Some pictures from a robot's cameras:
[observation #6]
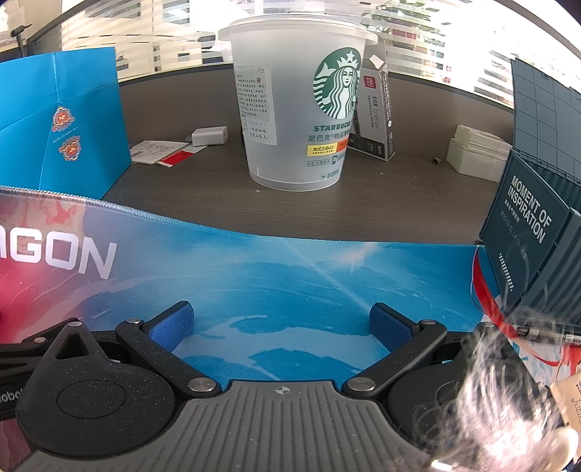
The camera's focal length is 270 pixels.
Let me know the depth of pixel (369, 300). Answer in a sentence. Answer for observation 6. Pixel (369, 300) appears at a camera distance of 167 millimeters.
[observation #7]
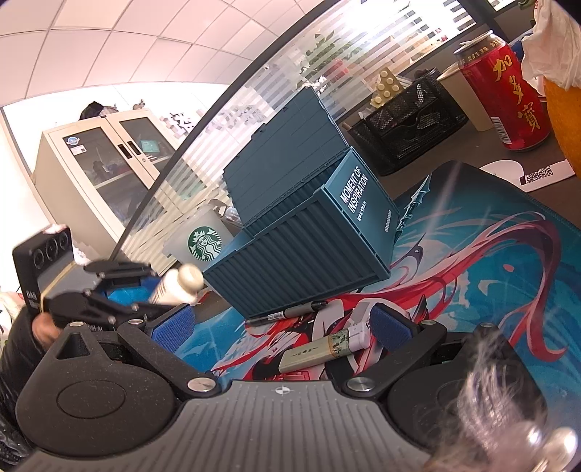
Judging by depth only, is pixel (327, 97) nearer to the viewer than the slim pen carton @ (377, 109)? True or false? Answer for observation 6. true
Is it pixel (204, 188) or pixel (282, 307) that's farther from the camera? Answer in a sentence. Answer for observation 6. In terms of distance to the camera, between pixel (204, 188) and pixel (282, 307) the larger belongs to pixel (204, 188).
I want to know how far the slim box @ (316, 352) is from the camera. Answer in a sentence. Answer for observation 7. In camera coordinates, the slim box @ (316, 352) has a depth of 190 millimeters.
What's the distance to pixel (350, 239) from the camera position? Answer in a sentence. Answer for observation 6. The distance from the camera to pixel (350, 239) is 220 millimeters.
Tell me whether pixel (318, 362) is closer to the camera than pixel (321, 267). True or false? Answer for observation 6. true
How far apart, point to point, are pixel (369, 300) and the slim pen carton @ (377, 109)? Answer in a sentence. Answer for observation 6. The estimated distance from the slim pen carton @ (377, 109) to pixel (369, 300) is 256 millimeters.
